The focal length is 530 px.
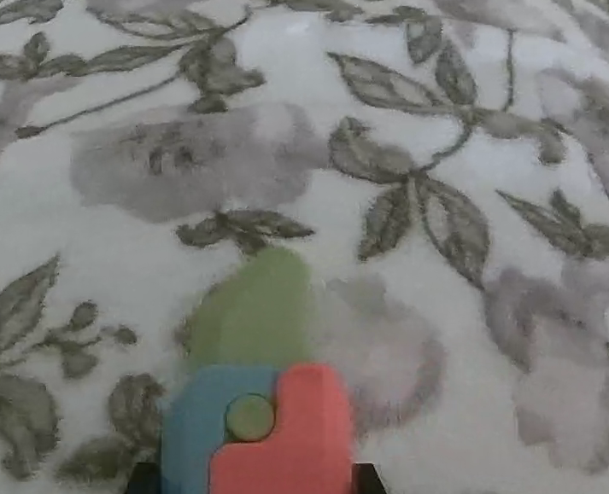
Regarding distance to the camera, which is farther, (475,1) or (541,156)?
(475,1)

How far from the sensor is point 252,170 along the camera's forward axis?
6.20 inches

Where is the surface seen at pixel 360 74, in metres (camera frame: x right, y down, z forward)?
(0.021, -0.064, 0.185)

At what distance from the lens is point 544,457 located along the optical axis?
5.02 inches

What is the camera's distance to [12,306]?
13.0cm

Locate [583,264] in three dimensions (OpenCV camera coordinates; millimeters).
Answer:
(93, 2, 158)

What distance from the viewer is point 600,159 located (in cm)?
18.2

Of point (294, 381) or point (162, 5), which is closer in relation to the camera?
point (294, 381)

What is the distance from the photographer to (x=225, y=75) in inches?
7.04

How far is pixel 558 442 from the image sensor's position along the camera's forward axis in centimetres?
13.0

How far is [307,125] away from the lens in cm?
16.8

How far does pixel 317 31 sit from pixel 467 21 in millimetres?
70

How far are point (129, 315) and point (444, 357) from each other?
0.282 ft

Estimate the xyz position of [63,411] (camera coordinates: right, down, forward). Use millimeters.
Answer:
(-61, 41, 119)

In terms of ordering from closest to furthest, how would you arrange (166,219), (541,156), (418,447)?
1. (418,447)
2. (166,219)
3. (541,156)

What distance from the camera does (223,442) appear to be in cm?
10.3

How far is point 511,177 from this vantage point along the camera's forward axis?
0.17 metres

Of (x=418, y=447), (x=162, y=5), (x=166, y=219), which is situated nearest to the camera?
(x=418, y=447)

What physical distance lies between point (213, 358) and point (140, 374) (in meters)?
0.02

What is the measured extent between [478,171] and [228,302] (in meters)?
0.10

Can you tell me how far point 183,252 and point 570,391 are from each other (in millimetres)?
120

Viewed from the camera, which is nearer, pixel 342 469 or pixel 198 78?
pixel 342 469

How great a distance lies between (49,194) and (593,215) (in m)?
0.18
